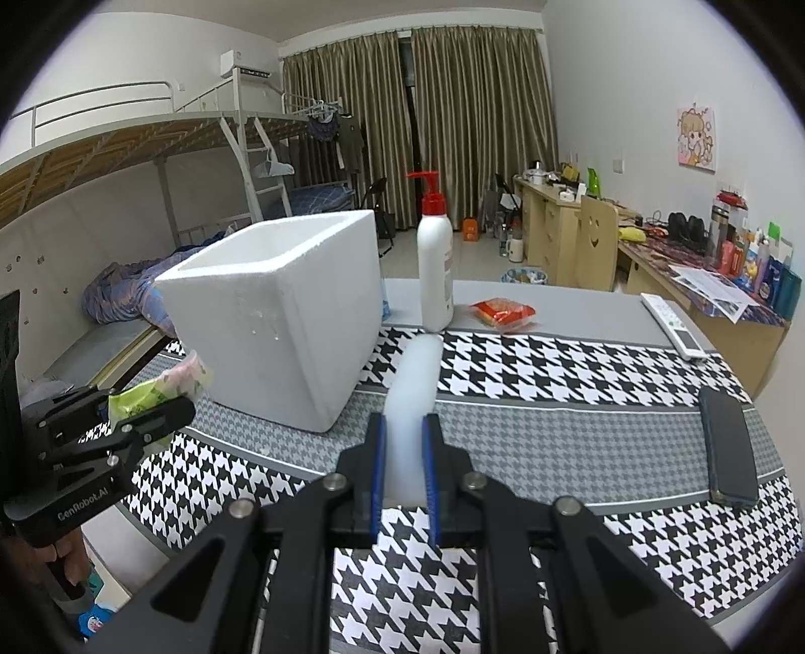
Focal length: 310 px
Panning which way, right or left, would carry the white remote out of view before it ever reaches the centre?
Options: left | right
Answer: left
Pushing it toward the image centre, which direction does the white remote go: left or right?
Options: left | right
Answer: left
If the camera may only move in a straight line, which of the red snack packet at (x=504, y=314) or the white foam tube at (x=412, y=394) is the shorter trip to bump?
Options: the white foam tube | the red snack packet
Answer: the white foam tube
